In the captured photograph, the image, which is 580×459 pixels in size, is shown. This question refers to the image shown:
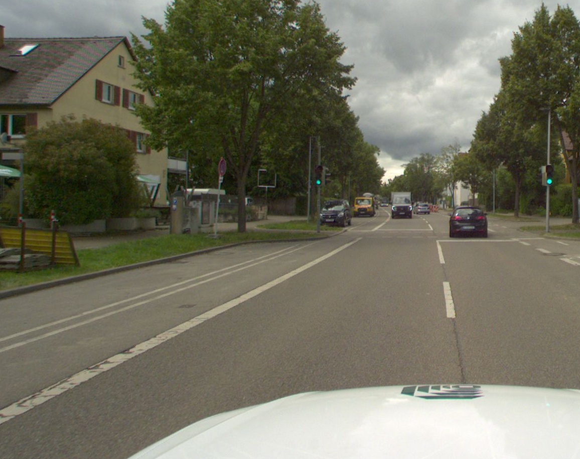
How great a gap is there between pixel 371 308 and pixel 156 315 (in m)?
2.97

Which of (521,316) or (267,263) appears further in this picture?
(267,263)

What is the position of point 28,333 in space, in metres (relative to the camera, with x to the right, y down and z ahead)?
(-2.94, 1.20, 7.12)

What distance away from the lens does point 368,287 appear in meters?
8.95

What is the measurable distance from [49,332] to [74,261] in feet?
18.1

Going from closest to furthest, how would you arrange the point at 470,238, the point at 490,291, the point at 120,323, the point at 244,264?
the point at 120,323 → the point at 490,291 → the point at 244,264 → the point at 470,238

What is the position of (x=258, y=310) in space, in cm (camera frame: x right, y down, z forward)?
(-36, 116, 761)

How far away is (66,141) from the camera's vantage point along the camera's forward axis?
20.1 m

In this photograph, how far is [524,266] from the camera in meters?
10.7

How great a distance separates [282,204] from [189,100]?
35.9 meters

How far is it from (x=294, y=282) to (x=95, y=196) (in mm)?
12901

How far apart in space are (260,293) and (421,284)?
289 cm

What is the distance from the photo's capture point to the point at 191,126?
2243 centimetres

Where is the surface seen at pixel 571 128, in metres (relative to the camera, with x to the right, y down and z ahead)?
(14.71, -5.22, 22.67)

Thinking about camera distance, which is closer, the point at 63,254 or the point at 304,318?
the point at 304,318

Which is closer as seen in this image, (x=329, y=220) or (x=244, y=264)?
(x=244, y=264)

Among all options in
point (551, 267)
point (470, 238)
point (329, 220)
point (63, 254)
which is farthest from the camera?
point (329, 220)

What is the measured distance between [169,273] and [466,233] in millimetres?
12441

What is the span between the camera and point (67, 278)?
11226 millimetres

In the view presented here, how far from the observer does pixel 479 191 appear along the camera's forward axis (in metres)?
65.1

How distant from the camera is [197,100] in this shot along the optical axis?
1823 cm

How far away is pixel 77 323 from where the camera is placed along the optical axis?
7.58m

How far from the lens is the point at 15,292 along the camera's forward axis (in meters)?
10.0
